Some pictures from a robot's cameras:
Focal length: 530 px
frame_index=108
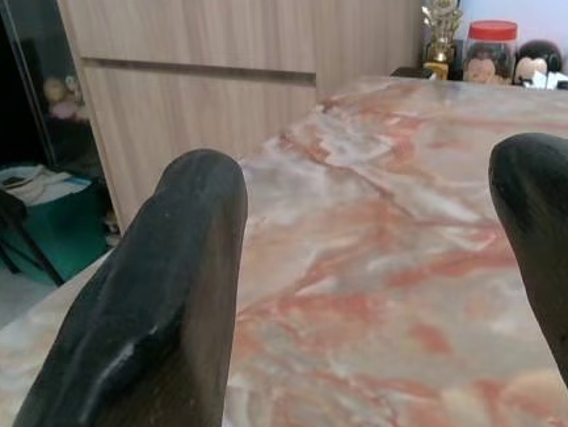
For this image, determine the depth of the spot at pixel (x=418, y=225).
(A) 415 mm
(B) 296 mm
A
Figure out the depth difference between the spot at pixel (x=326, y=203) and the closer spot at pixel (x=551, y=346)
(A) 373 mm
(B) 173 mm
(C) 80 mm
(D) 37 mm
A
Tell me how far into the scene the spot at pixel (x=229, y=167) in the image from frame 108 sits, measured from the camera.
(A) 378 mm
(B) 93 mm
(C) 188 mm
B
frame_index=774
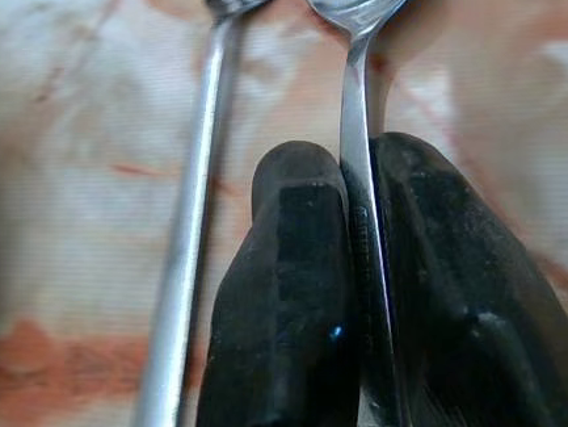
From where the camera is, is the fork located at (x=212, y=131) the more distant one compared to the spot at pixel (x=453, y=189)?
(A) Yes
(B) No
A
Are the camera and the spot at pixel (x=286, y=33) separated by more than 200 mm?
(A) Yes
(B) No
B
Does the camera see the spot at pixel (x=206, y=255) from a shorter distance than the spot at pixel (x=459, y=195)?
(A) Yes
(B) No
B
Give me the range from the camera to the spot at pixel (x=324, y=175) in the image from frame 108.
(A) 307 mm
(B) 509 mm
B
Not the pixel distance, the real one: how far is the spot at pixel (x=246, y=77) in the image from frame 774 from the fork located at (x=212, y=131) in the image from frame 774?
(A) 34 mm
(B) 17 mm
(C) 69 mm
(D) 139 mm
B
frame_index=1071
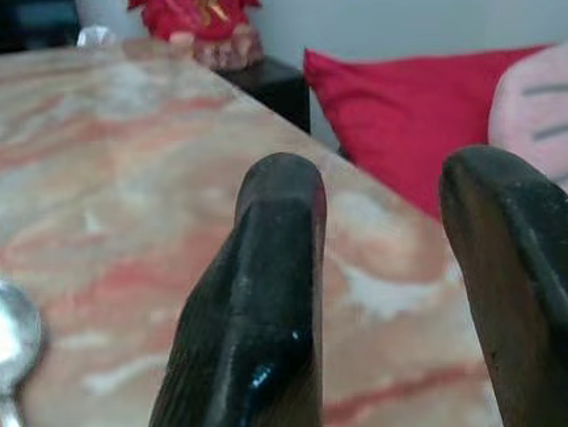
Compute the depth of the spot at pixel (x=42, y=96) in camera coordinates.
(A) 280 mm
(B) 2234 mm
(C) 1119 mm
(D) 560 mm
D
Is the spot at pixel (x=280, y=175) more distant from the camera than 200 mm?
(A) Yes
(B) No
B
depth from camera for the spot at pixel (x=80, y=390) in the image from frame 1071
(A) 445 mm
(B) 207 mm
B
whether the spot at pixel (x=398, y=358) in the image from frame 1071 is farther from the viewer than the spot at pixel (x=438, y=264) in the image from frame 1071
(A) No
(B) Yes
A
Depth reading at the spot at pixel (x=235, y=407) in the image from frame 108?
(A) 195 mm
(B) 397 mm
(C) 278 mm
C
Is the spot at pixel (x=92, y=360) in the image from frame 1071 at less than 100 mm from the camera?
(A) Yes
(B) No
B
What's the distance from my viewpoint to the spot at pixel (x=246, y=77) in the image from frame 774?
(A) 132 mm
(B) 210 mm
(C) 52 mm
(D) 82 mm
A
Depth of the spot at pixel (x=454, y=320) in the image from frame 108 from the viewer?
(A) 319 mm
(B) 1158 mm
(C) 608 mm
A
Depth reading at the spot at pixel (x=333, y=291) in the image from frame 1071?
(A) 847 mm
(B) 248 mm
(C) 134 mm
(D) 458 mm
B
